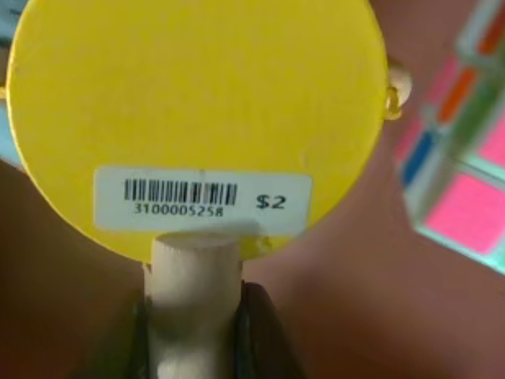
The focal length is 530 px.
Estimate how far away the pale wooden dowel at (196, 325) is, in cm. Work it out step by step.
Real span: about 1.2 cm
Endpoints: (150, 325), (233, 325)
Span in the image = 233 - 150 = 83 px
Distance = focal length * real span / span in the image = 530 * 1.2 / 83 = 7.7 cm
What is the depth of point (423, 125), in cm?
15.0
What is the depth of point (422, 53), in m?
0.160
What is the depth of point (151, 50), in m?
0.069
